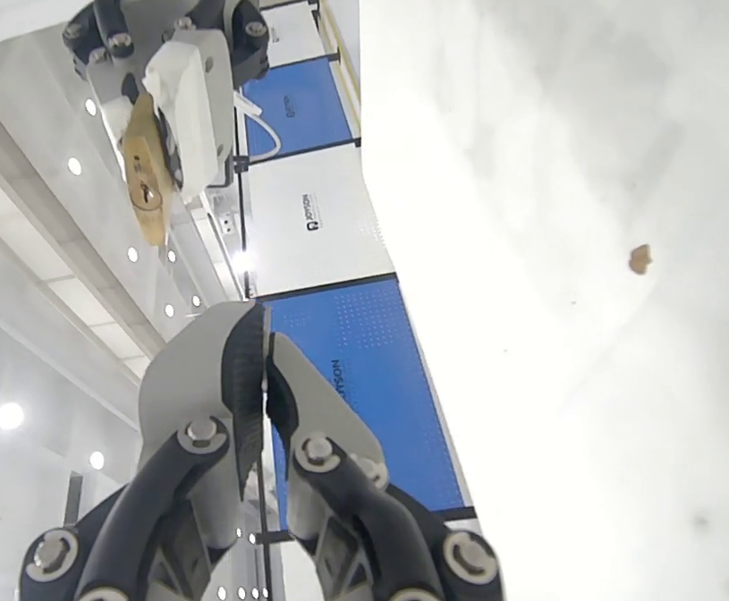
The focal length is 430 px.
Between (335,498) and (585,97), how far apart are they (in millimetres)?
220

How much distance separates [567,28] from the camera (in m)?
0.225

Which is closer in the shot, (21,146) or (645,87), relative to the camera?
(645,87)

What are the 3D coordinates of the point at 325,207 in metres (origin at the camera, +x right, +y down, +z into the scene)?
(-0.287, -0.674, 3.171)

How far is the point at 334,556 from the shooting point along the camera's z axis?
0.082 m

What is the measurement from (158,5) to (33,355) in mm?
4626

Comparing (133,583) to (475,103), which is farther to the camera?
(475,103)

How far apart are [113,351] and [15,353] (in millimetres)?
1930

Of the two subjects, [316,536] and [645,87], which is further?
[645,87]

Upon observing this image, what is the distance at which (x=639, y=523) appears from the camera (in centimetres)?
21.5

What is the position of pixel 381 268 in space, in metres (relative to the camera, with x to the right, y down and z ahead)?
(0.102, -0.200, 2.847)

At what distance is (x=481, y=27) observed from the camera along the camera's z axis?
305mm

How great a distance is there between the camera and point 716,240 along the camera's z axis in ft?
0.540

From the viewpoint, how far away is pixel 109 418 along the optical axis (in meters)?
4.661

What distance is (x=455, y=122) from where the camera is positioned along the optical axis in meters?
0.376

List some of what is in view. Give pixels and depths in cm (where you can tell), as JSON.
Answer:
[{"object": "padlock", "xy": [144, 176]}, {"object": "small tan crumb", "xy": [639, 258], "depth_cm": 20.2}]

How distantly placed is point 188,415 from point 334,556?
4.2 cm

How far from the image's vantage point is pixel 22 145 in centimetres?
372.1
